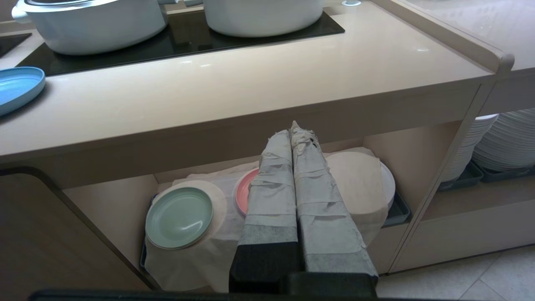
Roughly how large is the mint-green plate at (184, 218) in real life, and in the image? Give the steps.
True size: about 18.4 cm
Opposite edges: (146, 218), (211, 218)
Apparent size = 211 - 146 = 65 px
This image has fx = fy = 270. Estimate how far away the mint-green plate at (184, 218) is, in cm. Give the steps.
Depth = focal length * true size / apparent size = 270 * 18.4 / 65 = 76.4 cm
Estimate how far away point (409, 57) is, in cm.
50.8
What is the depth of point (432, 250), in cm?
94.8
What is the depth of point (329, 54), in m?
0.544
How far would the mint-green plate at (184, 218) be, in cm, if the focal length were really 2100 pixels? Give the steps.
Depth = focal length * true size / apparent size = 2100 * 18.4 / 65 = 594.5 cm
